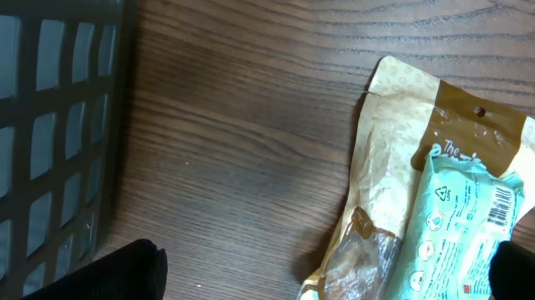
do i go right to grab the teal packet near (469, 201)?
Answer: Yes
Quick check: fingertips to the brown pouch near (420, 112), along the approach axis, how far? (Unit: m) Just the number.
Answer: 0.129
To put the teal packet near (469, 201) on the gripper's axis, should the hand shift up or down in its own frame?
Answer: down
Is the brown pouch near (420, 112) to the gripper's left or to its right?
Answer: right
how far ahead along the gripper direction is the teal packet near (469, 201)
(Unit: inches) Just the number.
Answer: 3.8
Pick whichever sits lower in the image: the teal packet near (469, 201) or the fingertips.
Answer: The fingertips
